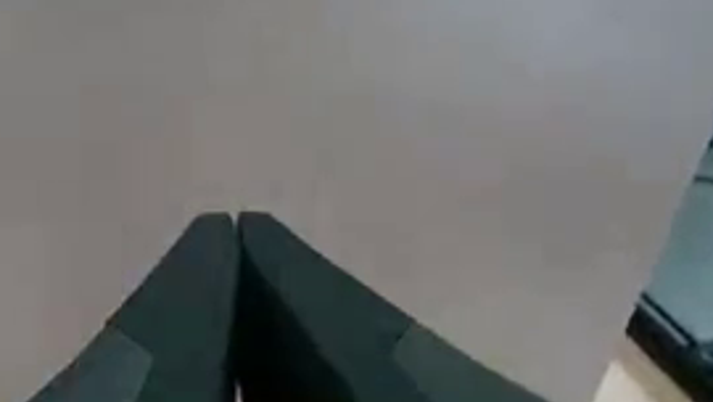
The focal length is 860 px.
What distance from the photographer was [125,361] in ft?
0.21

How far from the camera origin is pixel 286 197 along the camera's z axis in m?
0.19

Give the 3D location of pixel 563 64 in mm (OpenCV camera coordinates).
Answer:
(43, -30, 198)

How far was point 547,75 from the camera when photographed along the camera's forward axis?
0.20m

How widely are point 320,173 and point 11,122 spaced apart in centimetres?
6.7

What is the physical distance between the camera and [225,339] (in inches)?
2.86

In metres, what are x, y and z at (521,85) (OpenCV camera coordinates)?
(0.035, -0.025, 0.197)

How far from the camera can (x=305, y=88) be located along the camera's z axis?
180 mm

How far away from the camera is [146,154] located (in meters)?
0.17

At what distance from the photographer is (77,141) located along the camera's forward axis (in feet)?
0.55

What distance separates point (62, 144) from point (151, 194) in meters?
0.02

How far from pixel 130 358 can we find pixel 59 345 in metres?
0.13

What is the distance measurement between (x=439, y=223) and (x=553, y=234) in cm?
2.9

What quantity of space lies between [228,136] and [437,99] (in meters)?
0.05

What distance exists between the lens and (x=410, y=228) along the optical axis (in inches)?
8.05

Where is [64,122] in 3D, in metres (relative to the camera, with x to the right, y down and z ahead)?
(-0.059, -0.015, 0.166)

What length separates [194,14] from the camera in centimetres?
16.4

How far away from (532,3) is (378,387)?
13.7 centimetres
